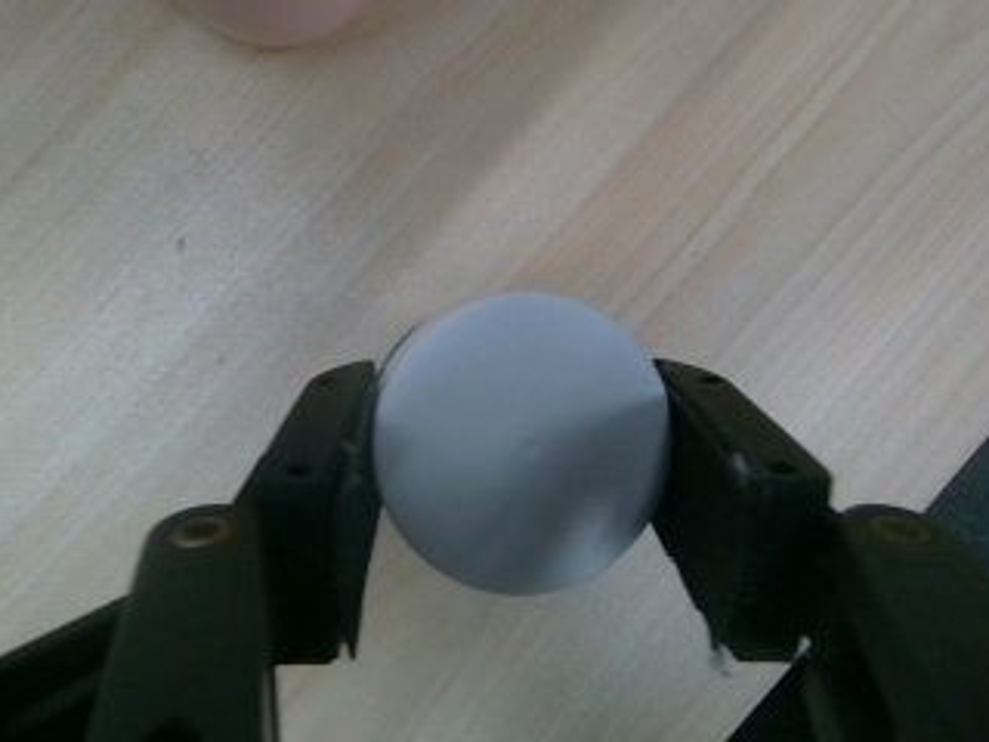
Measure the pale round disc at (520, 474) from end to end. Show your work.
Physical size ~ 4.0 cm
Edge pixels: (520, 295), (520, 592)
Size in the image = 592 - 295 = 297 px
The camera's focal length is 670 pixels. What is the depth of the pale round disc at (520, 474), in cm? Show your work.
Depth = focal length * physical size / size in the image = 670 * 4.0 / 297 = 9.0 cm
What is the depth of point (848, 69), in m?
0.149
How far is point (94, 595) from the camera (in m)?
0.134
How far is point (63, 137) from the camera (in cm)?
12.8
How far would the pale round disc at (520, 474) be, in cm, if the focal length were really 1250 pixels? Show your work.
Depth = focal length * physical size / size in the image = 1250 * 4.0 / 297 = 16.8 cm
